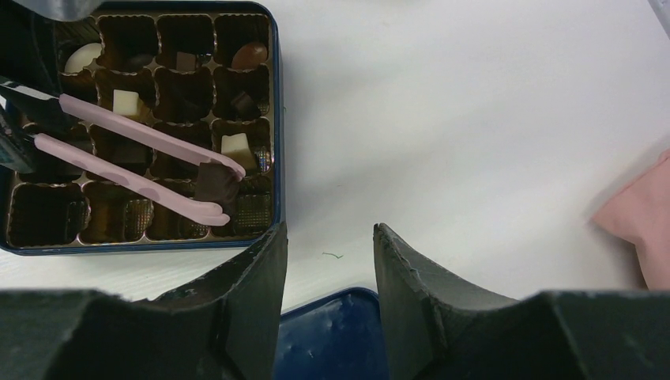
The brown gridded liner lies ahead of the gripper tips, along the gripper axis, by 0.076 meters.
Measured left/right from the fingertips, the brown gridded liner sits 0.205 meters to the left.
